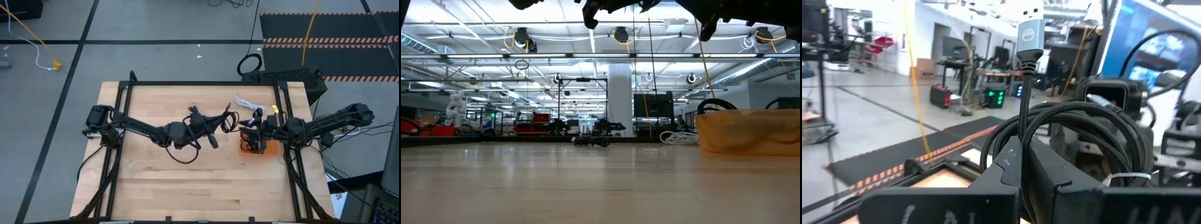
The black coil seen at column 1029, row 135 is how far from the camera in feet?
Around 0.3 feet.

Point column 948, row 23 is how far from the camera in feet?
Around 18.2 feet.

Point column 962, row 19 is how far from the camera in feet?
Around 18.0 feet.

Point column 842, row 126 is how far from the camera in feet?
Around 8.5 feet.

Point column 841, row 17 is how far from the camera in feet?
Around 15.2 feet.

